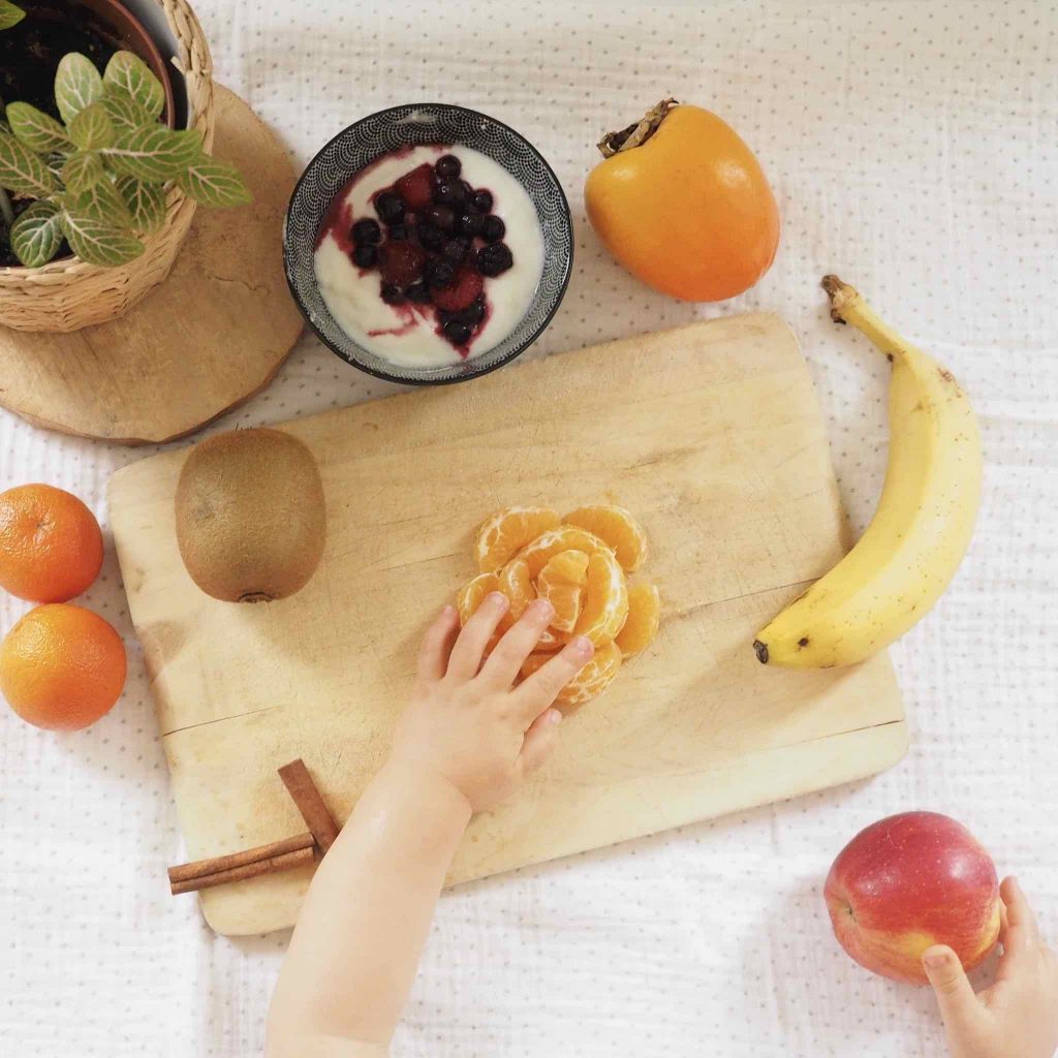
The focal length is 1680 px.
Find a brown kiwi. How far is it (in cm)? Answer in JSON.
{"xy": [250, 517], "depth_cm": 66.4}
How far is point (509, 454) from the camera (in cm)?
73.8
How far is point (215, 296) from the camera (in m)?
0.715
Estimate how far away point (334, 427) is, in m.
0.732
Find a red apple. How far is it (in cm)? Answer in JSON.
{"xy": [913, 894], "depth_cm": 69.4}
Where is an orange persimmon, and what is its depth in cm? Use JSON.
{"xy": [684, 206], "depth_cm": 69.5}
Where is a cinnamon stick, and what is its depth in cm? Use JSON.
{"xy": [239, 858], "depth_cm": 71.8}
